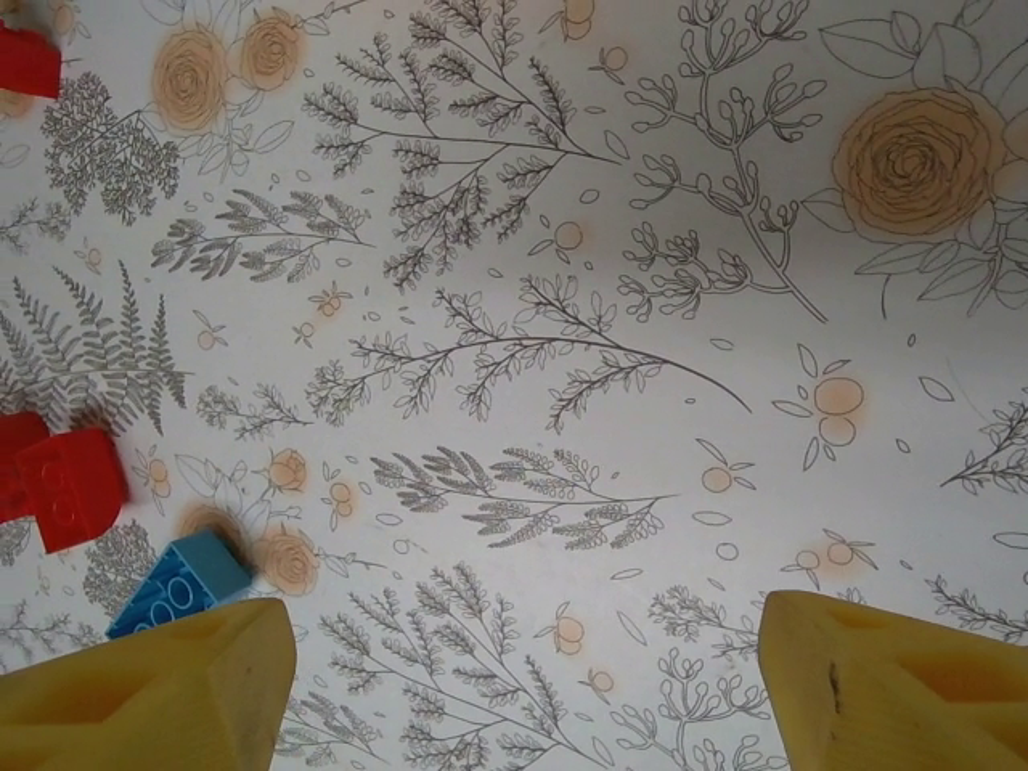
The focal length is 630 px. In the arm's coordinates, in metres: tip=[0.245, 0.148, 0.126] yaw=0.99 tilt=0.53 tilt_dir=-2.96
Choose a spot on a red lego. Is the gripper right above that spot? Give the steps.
Red lego: at (73, 481)
Going straight down, the gripper lands at: (655, 473)
Gap right in the picture ≈ -0.239 m
Gap up in the picture ≈ -0.012 m
Picture right, in the arm's axes = (cos(yaw), sin(yaw)) = (cos(0.99), sin(0.99)) = (0.549, 0.836)
Picture up, in the arm's axes = (-sin(yaw), cos(yaw)) = (-0.836, 0.549)
Move = gap right × picture right + gap up × picture up = -0.239 × (0.549, 0.836) + (-0.012) × (-0.836, 0.549) = (-0.121, -0.206) m
Goal = tip + move = (0.245, 0.148) + (-0.121, -0.206) = (0.124, -0.058) m
Length of the move = √((-0.121)² + (-0.206)²) = 0.239 m
Lined up (within 0.02 m)? 0.239 ≥ 0.02, so no
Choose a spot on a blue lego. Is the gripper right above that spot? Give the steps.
Blue lego: at (195, 577)
Going straight down, the gripper lands at: (655, 473)
Gap right in the picture ≈ -0.180 m
Gap up in the picture ≈ -0.050 m
Picture right, in the arm's axes = (cos(yaw), sin(yaw)) = (cos(0.99), sin(0.99)) = (0.549, 0.836)
Picture up, in the arm's axes = (-sin(yaw), cos(yaw)) = (-0.836, 0.549)
Move = gap right × picture right + gap up × picture up = -0.180 × (0.549, 0.836) + (-0.050) × (-0.836, 0.549) = (-0.057, -0.178) m
Goal = tip + move = (0.245, 0.148) + (-0.057, -0.178) = (0.188, -0.030) m
Length of the move = √((-0.057)² + (-0.178)²) = 0.187 m
Lined up (within 0.02 m)? 0.187 ≥ 0.02, so no
